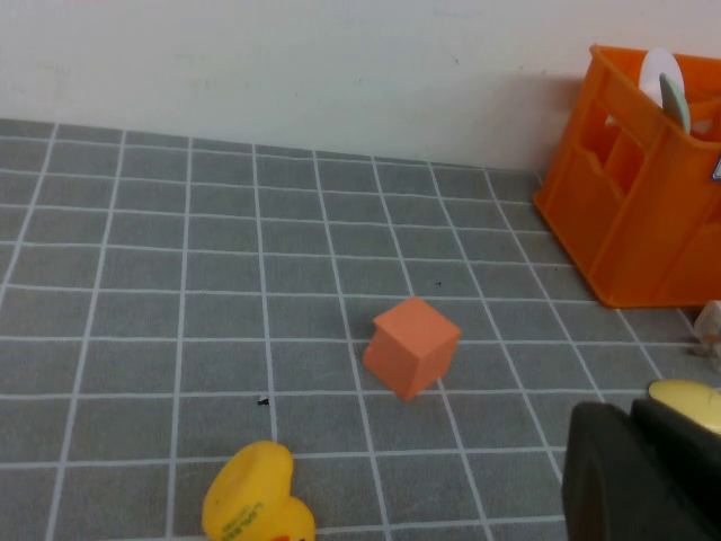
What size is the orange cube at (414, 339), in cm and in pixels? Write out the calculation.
Physical span ~ 5.3 cm
Edge pixels: (381, 379), (438, 312)
Span in pixels = sqrt((438 - 381)**2 + (379 - 312)**2) = 88 px
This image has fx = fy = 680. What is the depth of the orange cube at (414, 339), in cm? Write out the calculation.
Distance from the camera = focal length * physical span / span in pixels = 680 * 5.3 / 88 = 41.0 cm
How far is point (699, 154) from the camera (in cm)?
41.7
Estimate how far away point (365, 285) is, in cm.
48.0
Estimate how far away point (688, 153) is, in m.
0.419
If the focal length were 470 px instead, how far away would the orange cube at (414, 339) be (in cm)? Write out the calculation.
Distance from the camera = focal length * physical span / span in pixels = 470 * 5.3 / 88 = 28.3 cm
